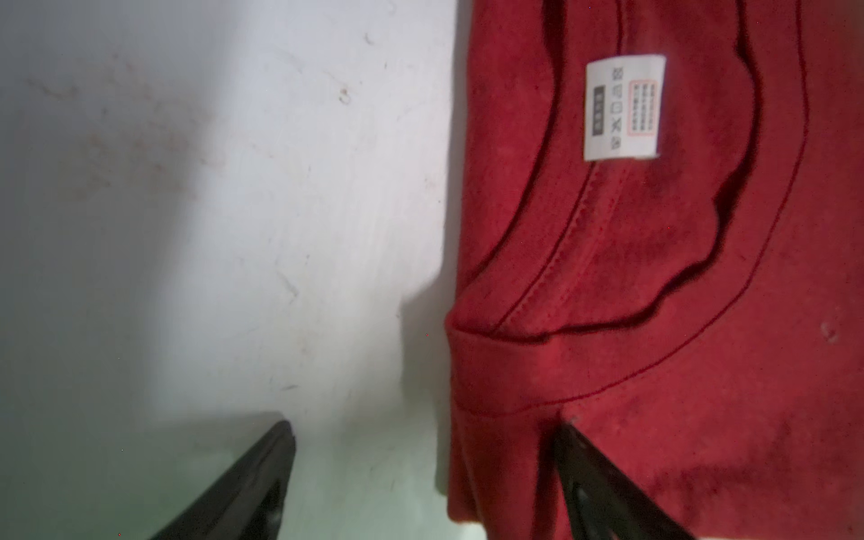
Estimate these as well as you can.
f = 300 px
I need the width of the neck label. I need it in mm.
21 millimetres

